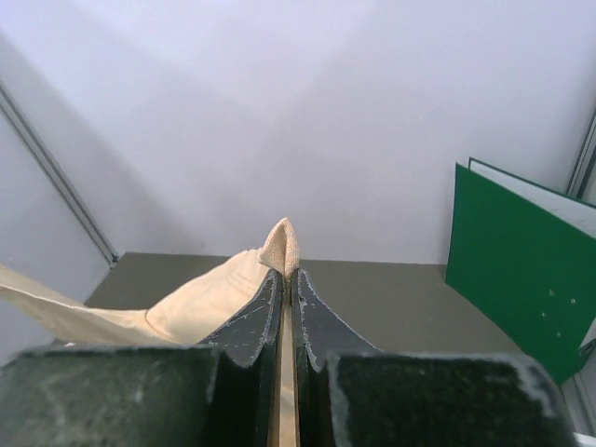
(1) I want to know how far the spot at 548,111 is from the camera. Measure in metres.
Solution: 0.611
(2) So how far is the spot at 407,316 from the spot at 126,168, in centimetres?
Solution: 76.1
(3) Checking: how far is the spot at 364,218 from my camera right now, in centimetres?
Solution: 84.8
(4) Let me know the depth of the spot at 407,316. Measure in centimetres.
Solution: 78.4
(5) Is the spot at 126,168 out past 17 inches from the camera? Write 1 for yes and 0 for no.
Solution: 1
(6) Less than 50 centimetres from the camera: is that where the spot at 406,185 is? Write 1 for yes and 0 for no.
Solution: 0
